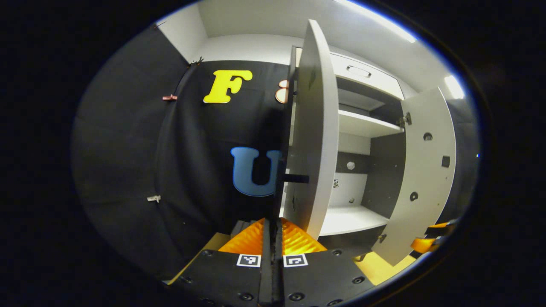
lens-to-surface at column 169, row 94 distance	570 millimetres
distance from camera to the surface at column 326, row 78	118 millimetres
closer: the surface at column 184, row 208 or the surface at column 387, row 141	The surface at column 387, row 141
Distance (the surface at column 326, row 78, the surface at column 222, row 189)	628 millimetres
